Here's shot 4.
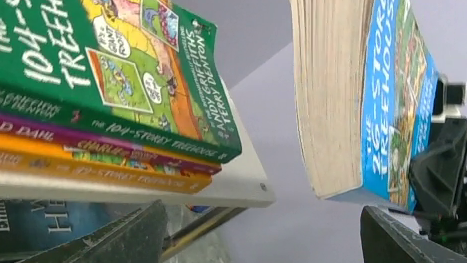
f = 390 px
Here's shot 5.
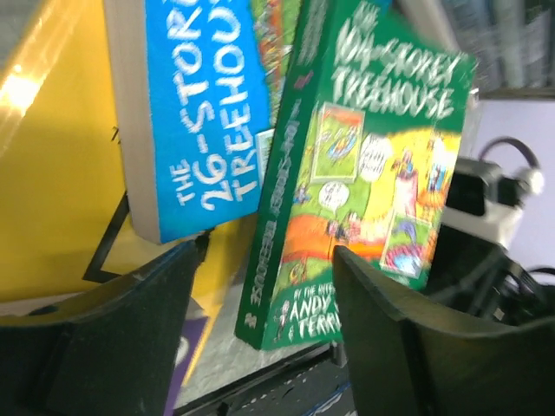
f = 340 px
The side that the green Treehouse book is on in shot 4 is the left.
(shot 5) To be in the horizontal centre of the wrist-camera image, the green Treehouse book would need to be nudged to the left.
